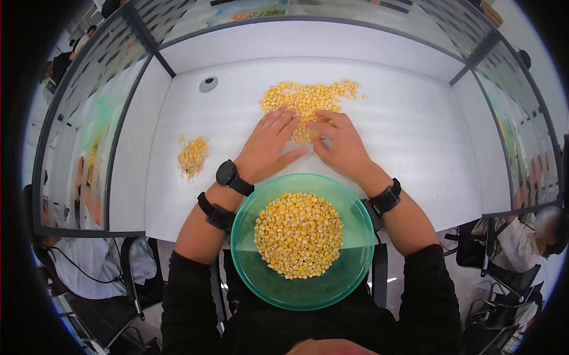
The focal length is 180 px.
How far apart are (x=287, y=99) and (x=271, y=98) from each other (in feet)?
0.129

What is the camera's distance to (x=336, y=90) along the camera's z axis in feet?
1.347

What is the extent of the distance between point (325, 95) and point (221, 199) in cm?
32.7

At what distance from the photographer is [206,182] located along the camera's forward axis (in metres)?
0.368

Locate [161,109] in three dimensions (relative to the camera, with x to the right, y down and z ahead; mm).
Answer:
(-410, -196, 397)

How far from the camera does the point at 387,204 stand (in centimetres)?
30.3

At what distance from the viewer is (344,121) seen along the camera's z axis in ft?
1.121

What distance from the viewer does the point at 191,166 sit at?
1.181ft

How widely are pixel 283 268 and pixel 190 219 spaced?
0.201 m

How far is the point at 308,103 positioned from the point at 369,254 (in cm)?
34.0

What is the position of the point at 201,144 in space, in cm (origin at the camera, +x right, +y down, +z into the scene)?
(-22.6, -7.1, 37.4)

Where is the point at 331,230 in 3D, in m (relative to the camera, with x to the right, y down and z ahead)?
(0.062, 0.105, 0.335)

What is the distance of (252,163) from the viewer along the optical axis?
31.8 cm

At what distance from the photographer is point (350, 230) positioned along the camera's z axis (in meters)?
0.349

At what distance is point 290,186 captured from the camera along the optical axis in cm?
33.1

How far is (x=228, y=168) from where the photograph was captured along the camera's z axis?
0.298m
